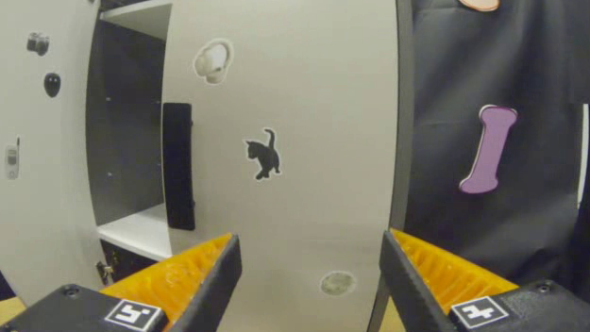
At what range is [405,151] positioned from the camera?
0.312 m

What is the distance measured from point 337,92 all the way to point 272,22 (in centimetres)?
12.0

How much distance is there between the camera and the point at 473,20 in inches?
26.94

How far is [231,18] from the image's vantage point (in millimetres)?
307

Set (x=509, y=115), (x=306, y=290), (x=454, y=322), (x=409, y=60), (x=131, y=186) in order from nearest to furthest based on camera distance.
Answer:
(x=454, y=322) < (x=409, y=60) < (x=306, y=290) < (x=131, y=186) < (x=509, y=115)

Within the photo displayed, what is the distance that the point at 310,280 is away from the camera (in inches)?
14.33

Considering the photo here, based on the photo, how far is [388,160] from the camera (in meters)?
0.317

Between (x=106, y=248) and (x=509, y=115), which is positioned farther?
(x=509, y=115)

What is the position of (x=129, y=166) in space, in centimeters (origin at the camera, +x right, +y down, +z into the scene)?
(-34.1, 1.4, 56.0)

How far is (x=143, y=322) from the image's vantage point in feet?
0.233

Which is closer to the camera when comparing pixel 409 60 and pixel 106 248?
pixel 409 60

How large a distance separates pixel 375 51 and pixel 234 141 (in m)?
0.194

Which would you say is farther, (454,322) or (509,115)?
(509,115)

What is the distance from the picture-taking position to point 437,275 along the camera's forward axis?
0.109 metres

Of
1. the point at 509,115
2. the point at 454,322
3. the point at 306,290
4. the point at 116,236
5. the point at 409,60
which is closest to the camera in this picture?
the point at 454,322

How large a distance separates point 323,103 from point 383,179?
0.116 m

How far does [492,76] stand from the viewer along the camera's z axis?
0.699 metres

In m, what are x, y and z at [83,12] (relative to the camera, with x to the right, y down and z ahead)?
(-0.384, -0.283, 0.367)

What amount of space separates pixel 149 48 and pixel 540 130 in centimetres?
108.7

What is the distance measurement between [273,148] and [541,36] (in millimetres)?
928

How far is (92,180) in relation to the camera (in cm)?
46.5

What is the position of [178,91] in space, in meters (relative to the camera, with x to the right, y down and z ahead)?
(-0.141, -0.096, 0.333)

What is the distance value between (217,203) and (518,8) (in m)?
1.017
